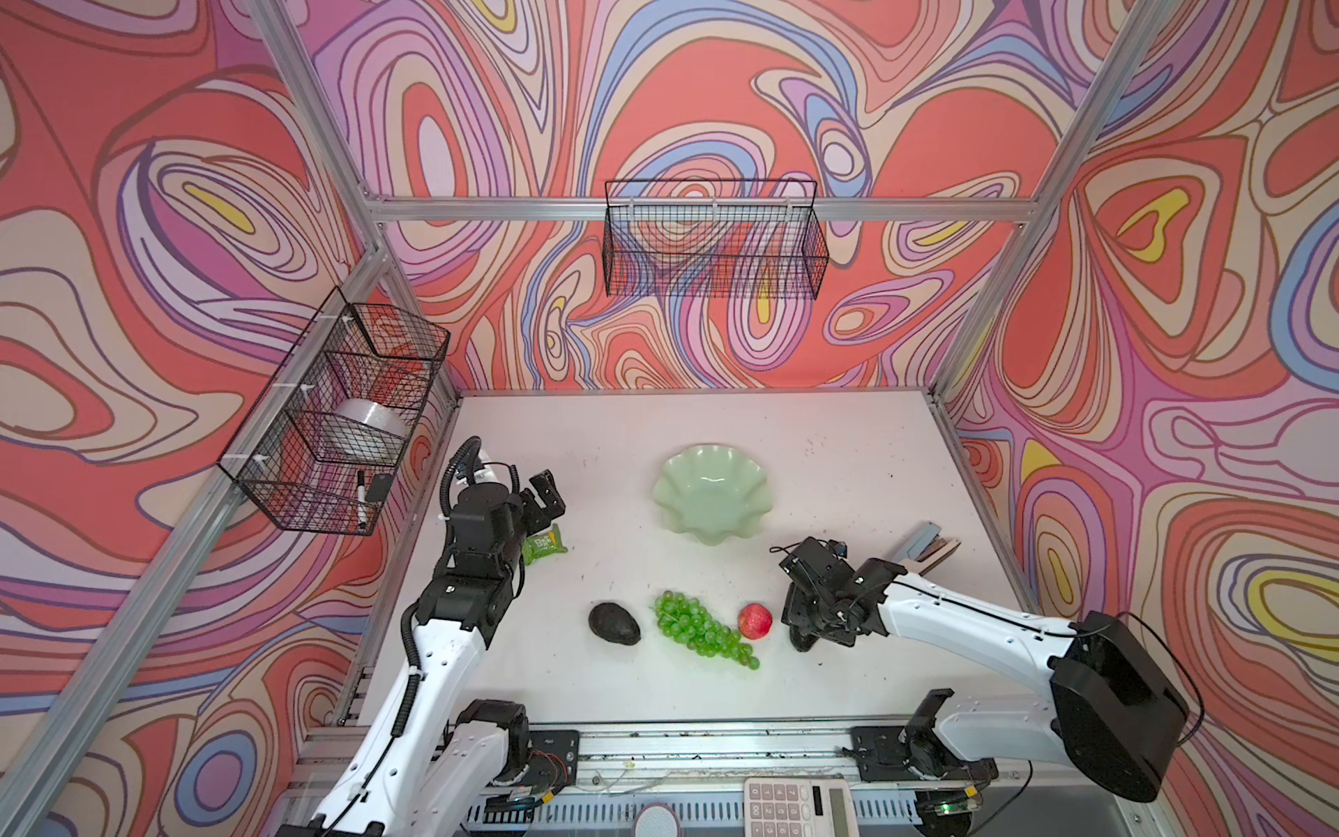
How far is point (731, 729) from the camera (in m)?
0.787
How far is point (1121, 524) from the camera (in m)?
0.766
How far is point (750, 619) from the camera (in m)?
0.836
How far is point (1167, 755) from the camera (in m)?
0.424
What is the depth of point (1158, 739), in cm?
42.7
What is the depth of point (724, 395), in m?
1.269
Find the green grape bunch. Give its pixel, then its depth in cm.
(683, 617), 82.8 cm
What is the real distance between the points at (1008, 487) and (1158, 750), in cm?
69.0
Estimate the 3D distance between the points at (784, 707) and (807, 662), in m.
0.079
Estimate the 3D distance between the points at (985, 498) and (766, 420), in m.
0.498
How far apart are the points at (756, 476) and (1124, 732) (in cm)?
67.1
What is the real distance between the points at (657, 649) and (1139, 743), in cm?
60.8
